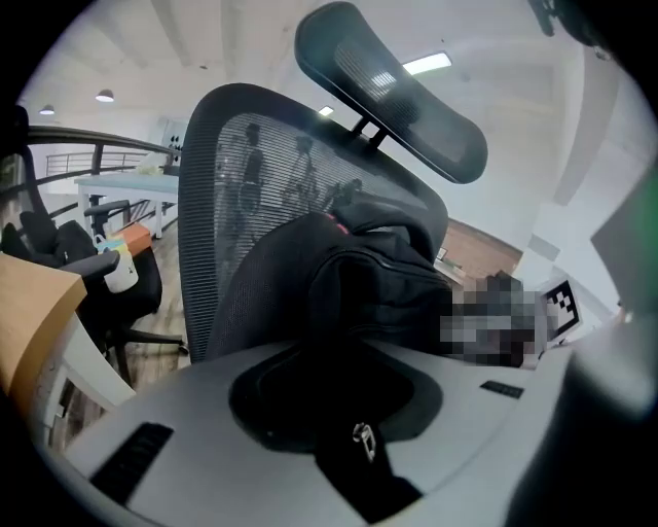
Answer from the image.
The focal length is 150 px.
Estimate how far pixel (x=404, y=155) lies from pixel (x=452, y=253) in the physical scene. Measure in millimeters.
2274 mm.

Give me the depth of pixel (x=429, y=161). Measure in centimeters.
21.4 cm.

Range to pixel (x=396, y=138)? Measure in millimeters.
191 mm.

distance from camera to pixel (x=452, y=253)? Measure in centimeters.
211.3 cm.

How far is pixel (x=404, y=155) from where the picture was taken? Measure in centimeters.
277.3 cm.

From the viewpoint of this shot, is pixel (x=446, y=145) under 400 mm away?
Yes.

